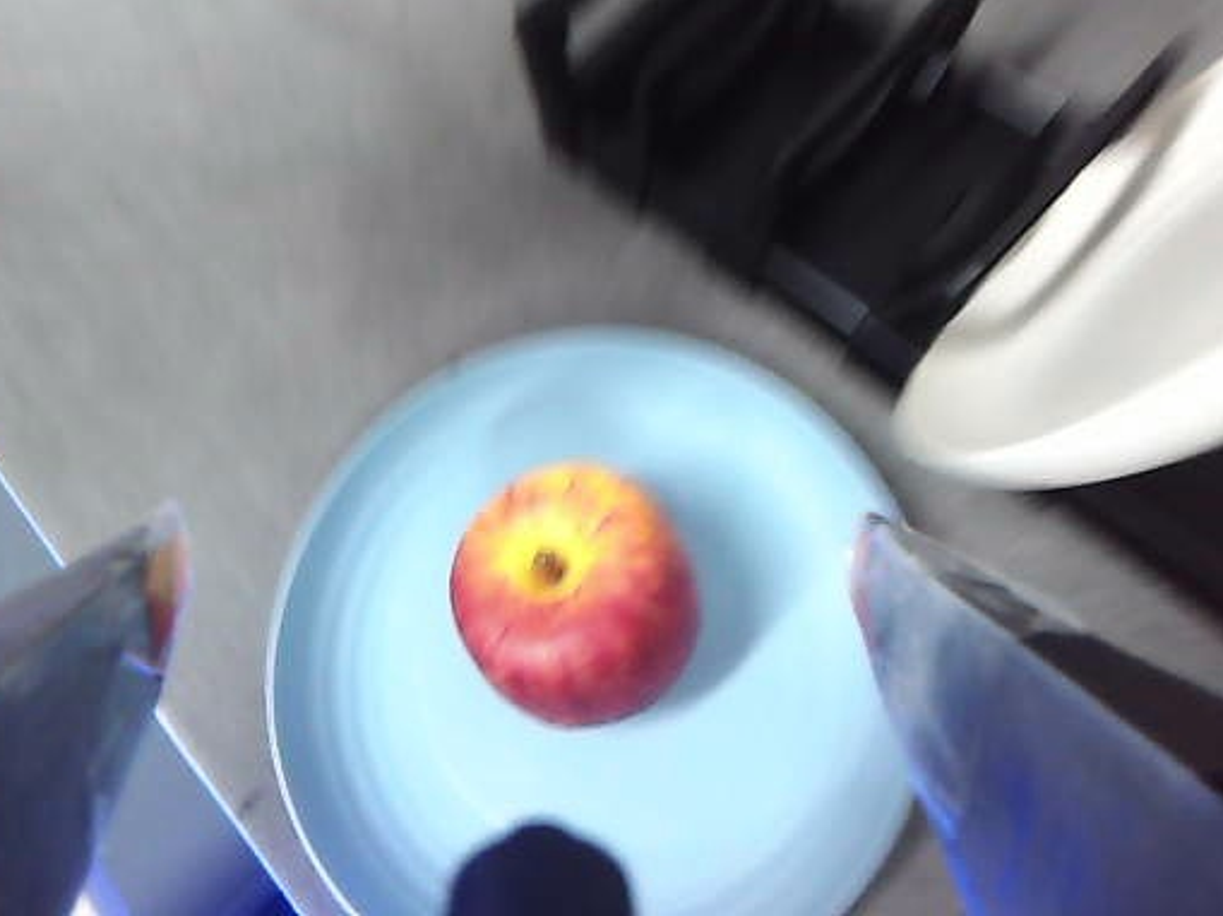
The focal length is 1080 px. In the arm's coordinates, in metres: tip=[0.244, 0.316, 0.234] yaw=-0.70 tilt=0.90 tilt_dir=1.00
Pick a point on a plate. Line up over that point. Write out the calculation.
Plate: at (772, 772)
Where the gripper would land: (632, 787)
Gap right in the picture ~ 0.041 m
Gap up in the picture ~ 0.002 m
Picture right, in the arm's axes = (cos(yaw), sin(yaw)) = (cos(-0.70), sin(-0.70)) = (0.765, -0.644)
Picture up, in the arm's axes = (-sin(yaw), cos(yaw)) = (0.644, 0.765)
Move = gap right * picture right + gap up * picture up = 0.041 * (0.765, -0.644) + 0.002 * (0.644, 0.765) = (0.033, -0.025) m
New position = tip + move = (0.244, 0.316) + (0.033, -0.025) = (0.277, 0.291) m
Distance to move = sqrt(0.033**2 + (-0.025)**2) = 0.041 m
Lined up before moving (within 0.02 m)? 0.041 >= 0.02, so no
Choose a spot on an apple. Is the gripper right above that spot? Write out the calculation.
Apple: at (573, 592)
Where the gripper would land: (632, 787)
Gap right in the picture ~ -0.010 m
Gap up in the picture ~ 0.038 m
Picture right, in the arm's axes = (cos(yaw), sin(yaw)) = (cos(-0.70), sin(-0.70)) = (0.765, -0.644)
Picture up, in the arm's axes = (-sin(yaw), cos(yaw)) = (0.644, 0.765)
Move = gap right * picture right + gap up * picture up = -0.010 * (0.765, -0.644) + 0.038 * (0.644, 0.765) = (0.017, 0.036) m
New position = tip + move = (0.244, 0.316) + (0.017, 0.036) = (0.261, 0.352) m
Distance to move = sqrt(0.017**2 + 0.036**2) = 0.040 m
Lined up (within 0.02 m)? 0.040 >= 0.02, so no
